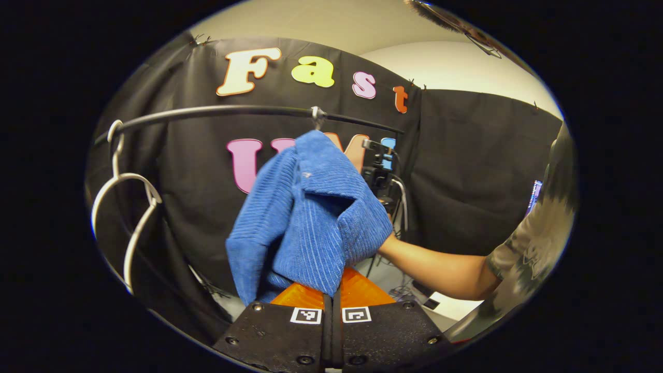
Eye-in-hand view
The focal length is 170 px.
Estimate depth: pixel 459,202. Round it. approximately 0.94 m
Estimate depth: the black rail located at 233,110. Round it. approximately 0.18 m
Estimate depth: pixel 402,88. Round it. approximately 0.97 m
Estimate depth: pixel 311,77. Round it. approximately 0.61 m
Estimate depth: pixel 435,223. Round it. approximately 1.04 m
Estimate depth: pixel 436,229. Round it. approximately 1.04 m
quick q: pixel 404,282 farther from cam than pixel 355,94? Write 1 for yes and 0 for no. 1
